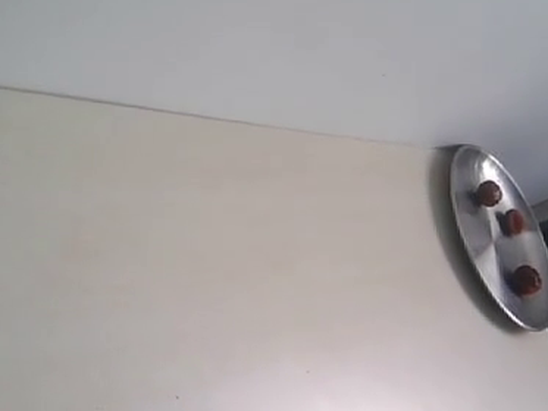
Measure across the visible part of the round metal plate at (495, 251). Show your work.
True size ≈ 20.8 cm
Edges: (467, 146), (537, 329)
Size in pixels = √((537 - 467)² + (329 - 146)²) = 196 px
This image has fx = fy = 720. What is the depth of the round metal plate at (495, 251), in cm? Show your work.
Distance = focal length × true size / size in pixels = 720 × 20.8 / 196 = 76.4 cm
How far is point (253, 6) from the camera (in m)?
0.362
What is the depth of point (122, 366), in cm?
35.3
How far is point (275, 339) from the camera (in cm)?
44.6
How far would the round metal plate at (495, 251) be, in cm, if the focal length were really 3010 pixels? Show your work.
Distance = focal length × true size / size in pixels = 3010 × 20.8 / 196 = 319.4 cm
